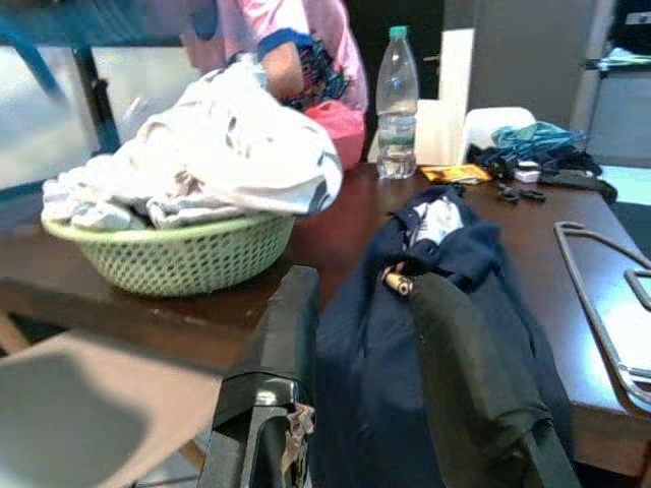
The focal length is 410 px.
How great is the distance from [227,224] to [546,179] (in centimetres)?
65.6

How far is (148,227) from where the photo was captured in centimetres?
39.3

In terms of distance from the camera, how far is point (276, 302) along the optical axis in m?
0.09

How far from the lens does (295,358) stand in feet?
0.25

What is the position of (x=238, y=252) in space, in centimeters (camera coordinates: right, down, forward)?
(-8.8, 1.6, 41.9)

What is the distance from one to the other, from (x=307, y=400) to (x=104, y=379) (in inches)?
32.11

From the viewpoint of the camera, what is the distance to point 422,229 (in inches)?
20.12

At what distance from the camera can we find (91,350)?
817 millimetres

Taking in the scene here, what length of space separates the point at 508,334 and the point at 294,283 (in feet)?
0.92

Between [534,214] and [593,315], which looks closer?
[593,315]

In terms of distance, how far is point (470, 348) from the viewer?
3.05 inches

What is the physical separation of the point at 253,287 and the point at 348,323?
13.5cm

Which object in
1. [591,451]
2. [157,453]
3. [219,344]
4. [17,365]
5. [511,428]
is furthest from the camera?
[17,365]

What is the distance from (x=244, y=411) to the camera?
0.220ft

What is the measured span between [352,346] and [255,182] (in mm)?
166

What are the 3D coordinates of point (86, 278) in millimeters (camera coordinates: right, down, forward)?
(-289, 50, 498)

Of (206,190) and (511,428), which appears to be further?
(206,190)

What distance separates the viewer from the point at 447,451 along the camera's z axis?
0.254 ft

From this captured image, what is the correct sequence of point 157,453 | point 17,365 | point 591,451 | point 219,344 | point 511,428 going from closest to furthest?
point 511,428, point 591,451, point 219,344, point 157,453, point 17,365

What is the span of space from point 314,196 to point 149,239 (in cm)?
15.6

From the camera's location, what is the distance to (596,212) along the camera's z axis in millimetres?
628

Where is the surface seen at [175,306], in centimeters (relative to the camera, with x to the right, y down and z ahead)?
(-15.7, 7.2, 43.0)

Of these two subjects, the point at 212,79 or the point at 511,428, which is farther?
the point at 212,79
